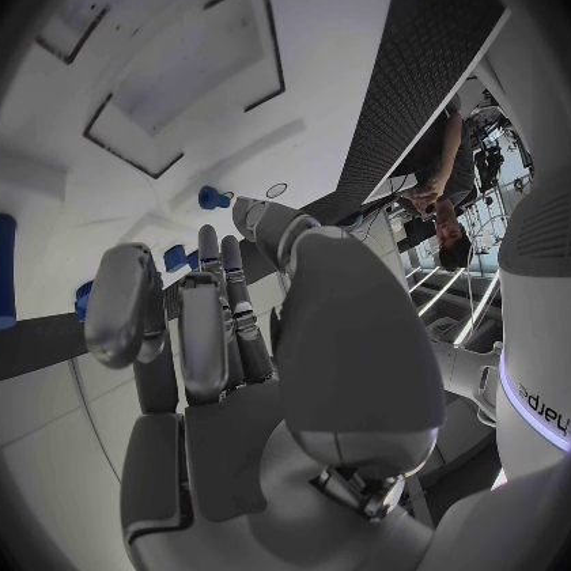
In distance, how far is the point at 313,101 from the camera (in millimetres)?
88

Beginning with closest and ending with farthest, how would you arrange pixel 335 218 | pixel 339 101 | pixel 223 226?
pixel 339 101, pixel 223 226, pixel 335 218

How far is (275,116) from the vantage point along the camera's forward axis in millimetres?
88

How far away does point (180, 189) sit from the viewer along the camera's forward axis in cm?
10.4

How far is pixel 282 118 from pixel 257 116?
0.059 ft

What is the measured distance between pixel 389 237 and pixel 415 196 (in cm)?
62.0

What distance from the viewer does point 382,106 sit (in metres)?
0.120

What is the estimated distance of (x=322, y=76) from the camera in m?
0.072

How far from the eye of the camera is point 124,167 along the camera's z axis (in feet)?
0.202

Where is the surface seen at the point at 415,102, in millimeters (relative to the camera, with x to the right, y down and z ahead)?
(133, -145, 119)

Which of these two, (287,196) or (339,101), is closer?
(339,101)

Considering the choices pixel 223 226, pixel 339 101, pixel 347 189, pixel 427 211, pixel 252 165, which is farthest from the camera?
pixel 427 211

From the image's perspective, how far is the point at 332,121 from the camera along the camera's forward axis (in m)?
0.112

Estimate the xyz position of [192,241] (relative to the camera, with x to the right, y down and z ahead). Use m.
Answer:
(-0.101, -0.038, 0.181)

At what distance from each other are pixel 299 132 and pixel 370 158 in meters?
0.159

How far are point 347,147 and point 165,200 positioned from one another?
168mm

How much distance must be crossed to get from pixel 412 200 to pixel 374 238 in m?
0.577

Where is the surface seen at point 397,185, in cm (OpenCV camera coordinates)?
(39.8, -27.7, 53.7)

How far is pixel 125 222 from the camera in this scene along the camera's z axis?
0.097 m

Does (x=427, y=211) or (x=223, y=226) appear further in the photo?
(x=427, y=211)

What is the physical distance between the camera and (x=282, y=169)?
0.474ft

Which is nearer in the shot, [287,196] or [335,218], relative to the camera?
[287,196]

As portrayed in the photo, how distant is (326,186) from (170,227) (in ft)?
0.649
